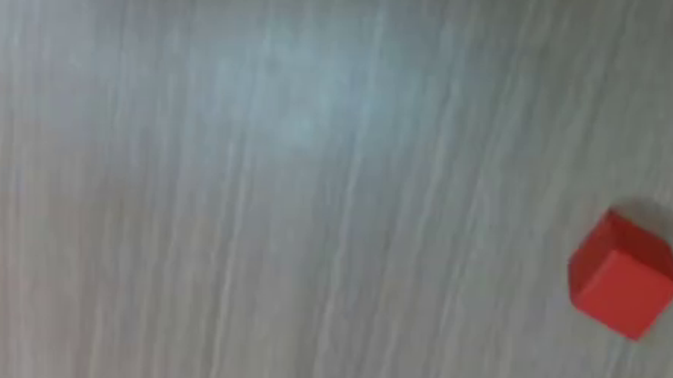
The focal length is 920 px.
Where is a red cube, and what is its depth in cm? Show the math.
Location: (625, 277)
Edge pixels: (578, 249), (668, 302)
Size in pixels = sqrt((668 - 578)**2 + (302 - 249)**2) = 104 px
Actual size ~ 3.4 cm
Depth = focal length * actual size / size in pixels = 920 * 3.4 / 104 = 30.1 cm
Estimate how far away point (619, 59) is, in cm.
28.9
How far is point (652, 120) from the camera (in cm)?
29.6
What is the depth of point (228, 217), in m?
0.319
